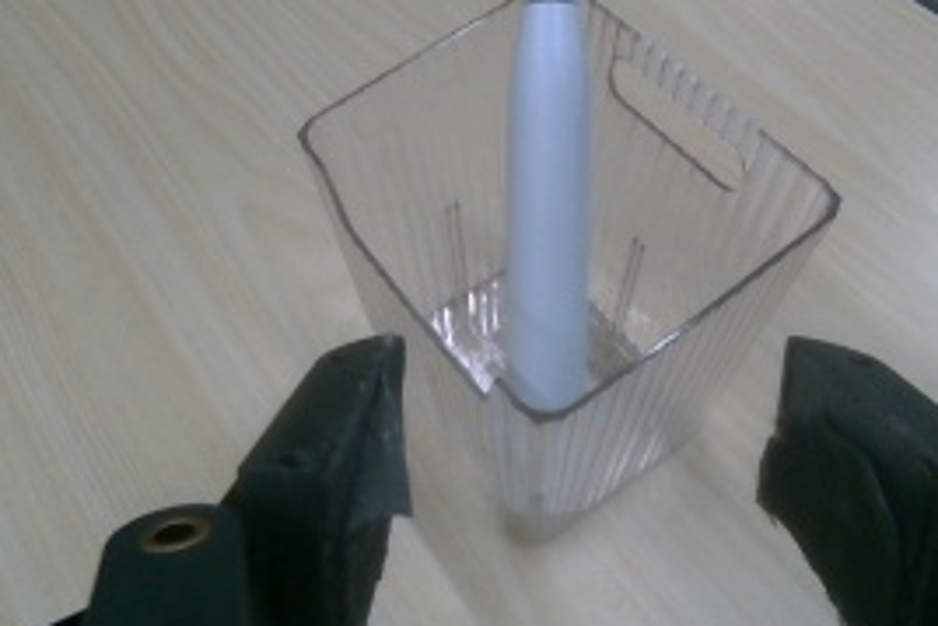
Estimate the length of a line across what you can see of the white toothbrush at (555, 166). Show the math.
Real span ≈ 2.2 cm
Endpoints: (509, 166), (589, 166)
Apparent span = 589 - 509 = 80 px
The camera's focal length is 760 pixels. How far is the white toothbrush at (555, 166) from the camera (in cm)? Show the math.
Depth = focal length * real span / apparent span = 760 * 2.2 / 80 = 20.9 cm
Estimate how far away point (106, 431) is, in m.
0.27
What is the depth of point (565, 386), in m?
0.21
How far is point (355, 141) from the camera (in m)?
0.21
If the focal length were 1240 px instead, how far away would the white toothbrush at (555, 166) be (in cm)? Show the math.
Depth = focal length * real span / apparent span = 1240 * 2.2 / 80 = 34.1 cm
